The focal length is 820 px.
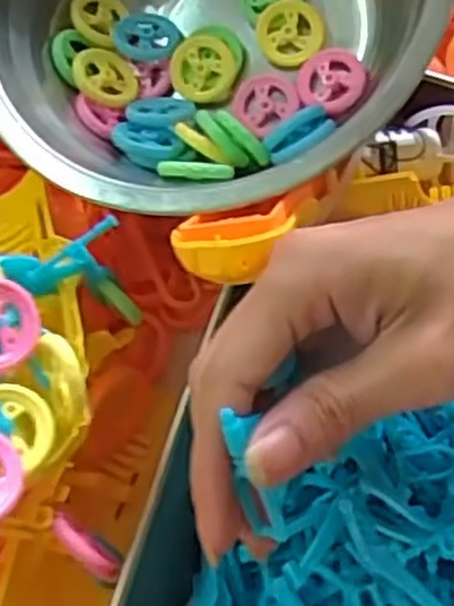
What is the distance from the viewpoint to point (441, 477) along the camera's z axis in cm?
29.4

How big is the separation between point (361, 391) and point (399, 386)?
1.0cm

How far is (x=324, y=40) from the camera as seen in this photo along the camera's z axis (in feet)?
1.155

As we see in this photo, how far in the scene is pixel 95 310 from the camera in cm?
31.9

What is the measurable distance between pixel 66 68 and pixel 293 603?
23.1cm

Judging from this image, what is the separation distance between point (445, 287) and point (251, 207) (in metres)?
0.086

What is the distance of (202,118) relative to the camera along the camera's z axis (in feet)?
1.105

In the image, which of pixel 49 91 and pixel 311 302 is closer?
pixel 311 302

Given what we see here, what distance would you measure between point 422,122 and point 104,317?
154mm

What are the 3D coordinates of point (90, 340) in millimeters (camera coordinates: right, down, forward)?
(-49, 13, 313)

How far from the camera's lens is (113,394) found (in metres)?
0.327

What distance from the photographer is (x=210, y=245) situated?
0.888 feet

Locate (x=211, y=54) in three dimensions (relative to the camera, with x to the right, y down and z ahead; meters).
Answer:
(-0.007, -0.110, 0.357)

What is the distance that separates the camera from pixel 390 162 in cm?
33.1

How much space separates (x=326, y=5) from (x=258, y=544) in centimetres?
23.4

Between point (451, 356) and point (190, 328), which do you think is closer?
point (451, 356)

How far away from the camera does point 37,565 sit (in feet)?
1.059

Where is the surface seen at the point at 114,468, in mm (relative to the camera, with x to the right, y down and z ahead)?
(-43, 63, 341)

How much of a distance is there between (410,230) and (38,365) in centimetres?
12.7

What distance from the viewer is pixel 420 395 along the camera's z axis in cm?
22.6

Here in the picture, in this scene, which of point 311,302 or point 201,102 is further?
point 201,102
